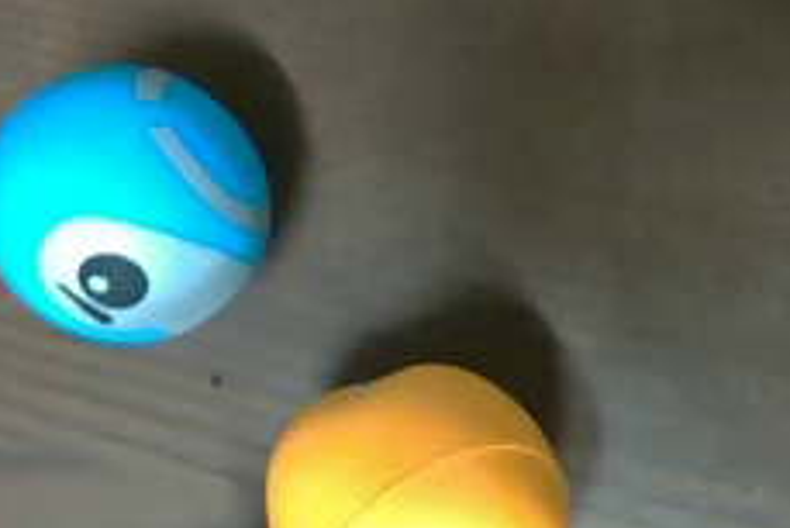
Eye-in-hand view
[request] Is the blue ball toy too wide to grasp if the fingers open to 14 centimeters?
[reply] no
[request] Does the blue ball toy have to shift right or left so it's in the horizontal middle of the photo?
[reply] right
